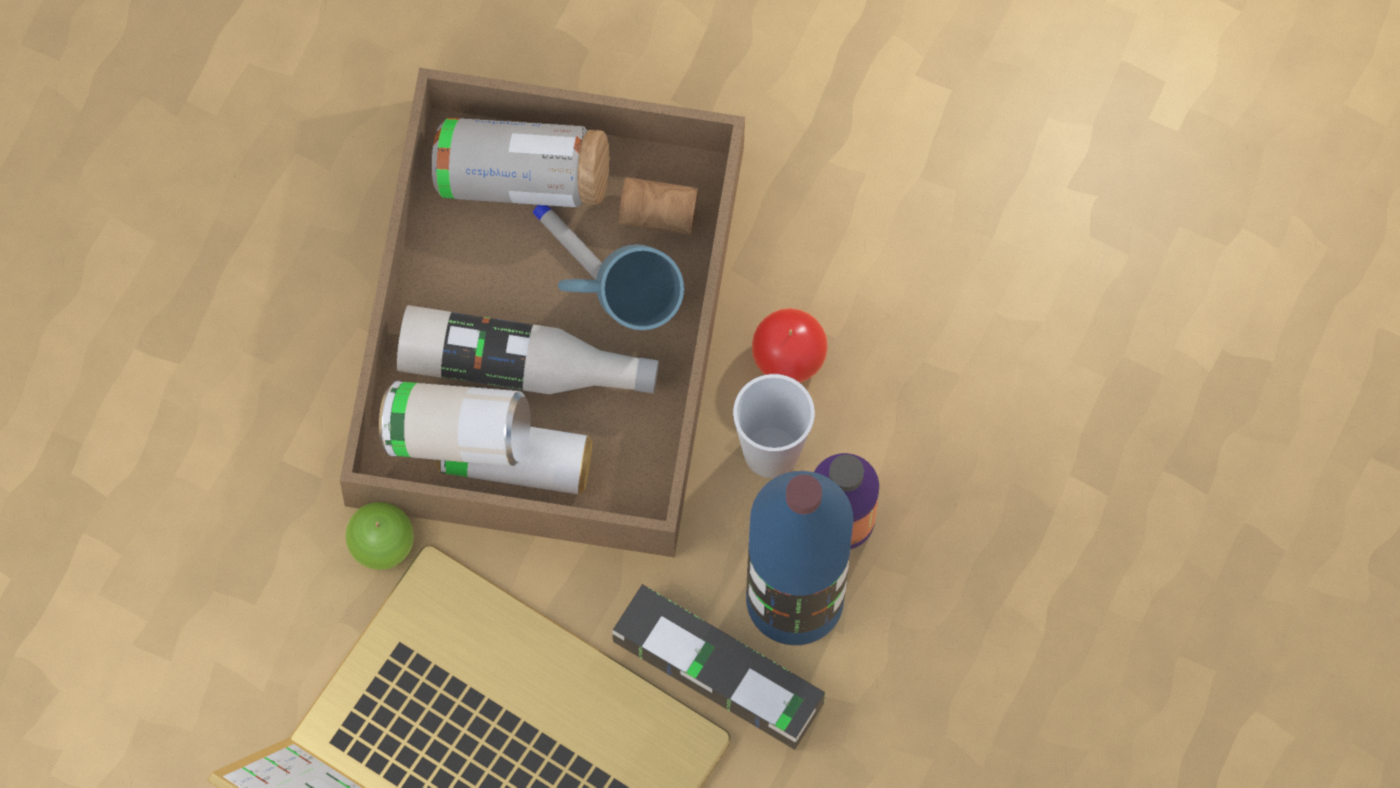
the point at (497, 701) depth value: 4.52 m
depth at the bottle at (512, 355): 4.58 m
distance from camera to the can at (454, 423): 4.49 m
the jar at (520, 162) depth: 4.61 m
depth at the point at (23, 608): 4.56 m
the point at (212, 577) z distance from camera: 4.57 m
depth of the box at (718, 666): 4.51 m
